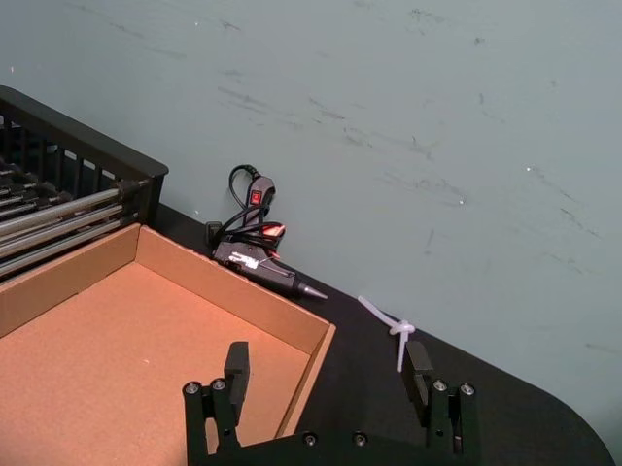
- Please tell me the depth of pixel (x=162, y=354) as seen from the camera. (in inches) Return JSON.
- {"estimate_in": 11.1}
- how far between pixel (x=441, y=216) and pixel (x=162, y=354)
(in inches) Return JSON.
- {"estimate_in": 10.8}
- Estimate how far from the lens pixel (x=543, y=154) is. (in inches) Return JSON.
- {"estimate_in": 12.9}
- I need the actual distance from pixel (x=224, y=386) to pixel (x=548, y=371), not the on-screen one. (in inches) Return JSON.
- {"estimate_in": 15.0}
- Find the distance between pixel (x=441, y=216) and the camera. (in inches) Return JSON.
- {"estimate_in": 14.7}
